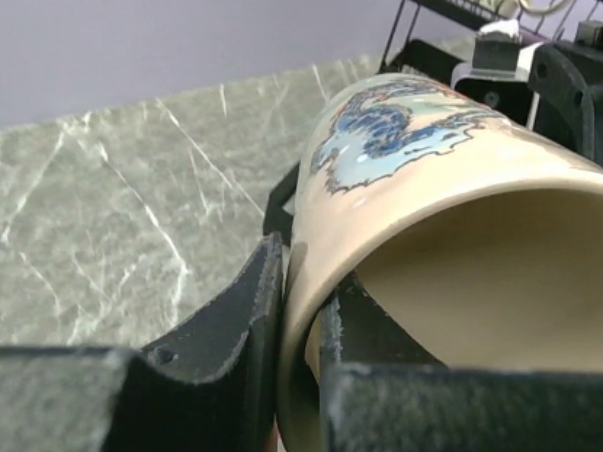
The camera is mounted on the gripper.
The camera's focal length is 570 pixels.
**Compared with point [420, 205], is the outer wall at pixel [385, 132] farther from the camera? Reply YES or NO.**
YES

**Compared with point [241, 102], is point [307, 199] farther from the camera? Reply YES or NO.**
NO

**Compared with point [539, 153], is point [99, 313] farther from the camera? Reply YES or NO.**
YES

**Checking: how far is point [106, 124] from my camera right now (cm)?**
70.6 centimetres, roughly.

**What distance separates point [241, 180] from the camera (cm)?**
I'd say 68.6 centimetres.

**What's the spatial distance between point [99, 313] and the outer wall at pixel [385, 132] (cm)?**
~48.2 centimetres

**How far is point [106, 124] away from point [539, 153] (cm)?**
It comes to 67.5 centimetres.

